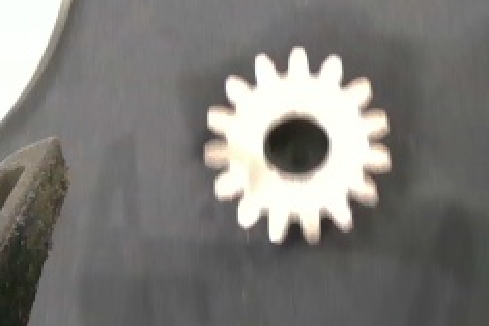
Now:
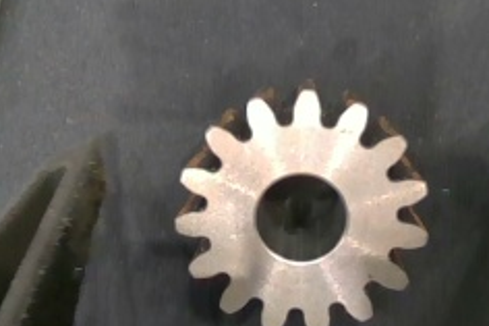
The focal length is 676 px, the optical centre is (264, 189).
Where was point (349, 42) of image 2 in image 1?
[333, 28]
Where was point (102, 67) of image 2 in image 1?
[146, 52]
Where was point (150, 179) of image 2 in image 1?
[183, 138]
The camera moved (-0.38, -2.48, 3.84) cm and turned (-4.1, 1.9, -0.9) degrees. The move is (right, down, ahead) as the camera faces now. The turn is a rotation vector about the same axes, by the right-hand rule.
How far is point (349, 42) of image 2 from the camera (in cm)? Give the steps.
Same point in image 1: (333, 28)
Lens distortion: small
Corrected for the turn = (333, 28) rotated by (4.1, -1.9, 0.9) degrees = (314, -23)
Parallax in y = -23 - 42 = -65 px
Pixels from centre = -23 - 189 = -212 px
Depth = (focal length × move down - pixels from centre × move ahead) / parallax = (676 × (-2.48) - (-212) × 3.84) / (-65) = (-1676.48 - (-814.08)) / (-65) = -862.4 / (-65) = 13.3 cm
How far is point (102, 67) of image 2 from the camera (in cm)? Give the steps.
Same point in image 1: (146, 52)
Lens distortion: small
Corrected for the turn = (146, 52) rotated by (4.1, -1.9, 0.9) degrees = (123, -2)
Parallax in y = -2 - 67 = -69 px
Pixels from centre = -2 - 189 = -191 px
Depth = (focal length × move down - pixels from centre × move ahead) / parallax = (676 × (-2.48) - (-191) × 3.84) / (-69) = (-1676.48 - (-733.44)) / (-69) = -943.04 / (-69) = 13.7 cm
